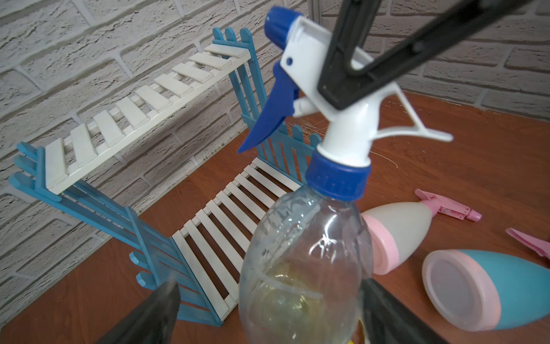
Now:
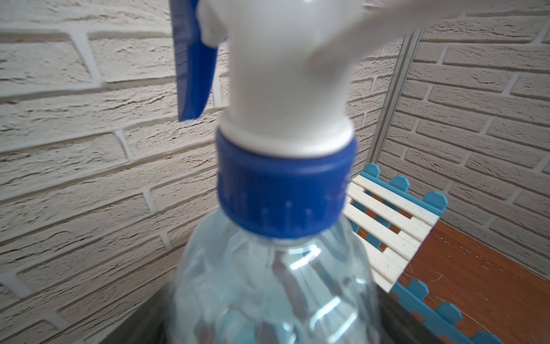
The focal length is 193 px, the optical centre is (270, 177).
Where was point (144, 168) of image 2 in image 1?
[62, 93]
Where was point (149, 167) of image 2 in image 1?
[66, 92]
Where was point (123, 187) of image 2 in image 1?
[55, 112]
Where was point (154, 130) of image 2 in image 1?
[49, 58]
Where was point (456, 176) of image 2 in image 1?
[387, 30]
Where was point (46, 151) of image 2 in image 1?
out of view
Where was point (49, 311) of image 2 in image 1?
[56, 209]
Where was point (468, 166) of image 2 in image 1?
[395, 12]
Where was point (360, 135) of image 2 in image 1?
hidden
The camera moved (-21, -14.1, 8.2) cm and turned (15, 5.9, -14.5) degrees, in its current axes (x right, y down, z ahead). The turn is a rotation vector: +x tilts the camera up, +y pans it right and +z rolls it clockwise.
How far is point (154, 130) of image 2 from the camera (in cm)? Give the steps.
Match in image 1: (49, 58)
Lens distortion: small, but non-square pixels can throw off triangulation
Estimated depth ≈ 27.0 cm
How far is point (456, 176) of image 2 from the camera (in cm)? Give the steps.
Match in image 1: (387, 30)
Lens distortion: small, but non-square pixels can throw off triangulation
Estimated depth ≈ 56.5 cm
